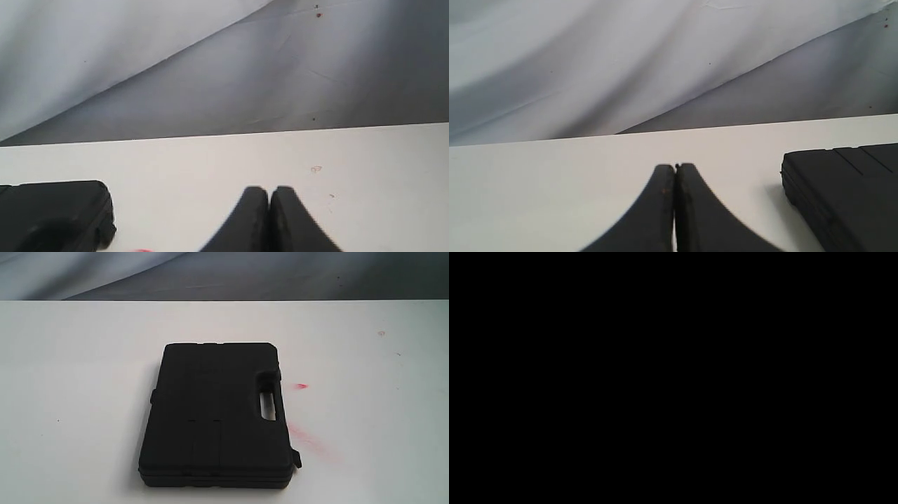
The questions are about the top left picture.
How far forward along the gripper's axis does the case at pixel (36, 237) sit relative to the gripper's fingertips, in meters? roughly 0.253 meters
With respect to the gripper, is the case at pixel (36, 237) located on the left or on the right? left
